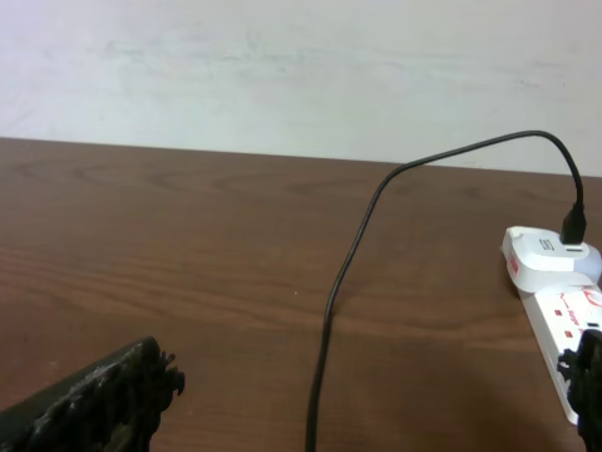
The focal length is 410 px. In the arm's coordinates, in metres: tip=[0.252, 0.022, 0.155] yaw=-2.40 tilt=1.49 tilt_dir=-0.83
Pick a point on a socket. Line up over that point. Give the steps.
Socket: pixel (566, 291)
Going straight down, the gripper lands: below the picture
Gap right in the picture ~ 0.162 m
Gap up in the picture ~ 0.188 m
Picture right, in the arm's axes = (cos(yaw), sin(yaw)) = (cos(-2.40), sin(-2.40)) = (-0.737, -0.675)
Picture up, in the arm's axes = (-sin(yaw), cos(yaw)) = (0.675, -0.737)
Move = gap right * picture right + gap up * picture up = 0.162 * (-0.737, -0.675) + 0.188 * (0.675, -0.737) = (0.008, -0.248) m
Target = tip + move = (0.252, 0.022) + (0.008, -0.248) = (0.260, -0.226) m
Length of the move = sqrt(0.008**2 + (-0.248)**2) = 0.248 m
Already lined up (within 0.02 m)? 0.248 >= 0.02, so no
